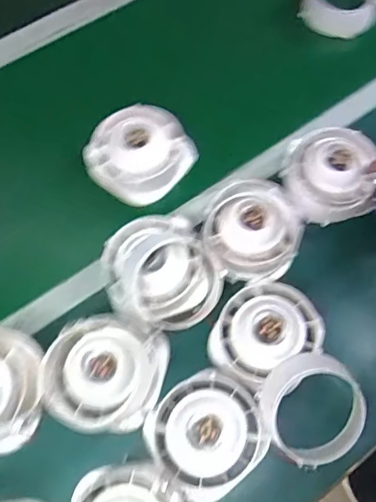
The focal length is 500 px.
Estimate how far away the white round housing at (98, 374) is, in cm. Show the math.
Opposite edges: (42, 361), (169, 361)
True size ≈ 15.9 cm
Size in pixels = 169 - 42 = 127 px
Depth = focal length * true size / size in pixels = 500 * 15.9 / 127 = 62.6 cm
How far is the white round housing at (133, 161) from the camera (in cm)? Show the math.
Opposite edges: (102, 188), (175, 115)
True size ≈ 15.9 cm
Size in pixels = sqrt((175 - 102)^2 + (188 - 115)^2) = 103 px
Depth = focal length * true size / size in pixels = 500 * 15.9 / 103 = 77.2 cm
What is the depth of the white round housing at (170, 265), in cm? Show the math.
Opposite edges: (105, 268), (221, 269)
True size ≈ 16.1 cm
Size in pixels = sqrt((221 - 105)^2 + (269 - 268)^2) = 116 px
Depth = focal length * true size / size in pixels = 500 * 16.1 / 116 = 69.4 cm
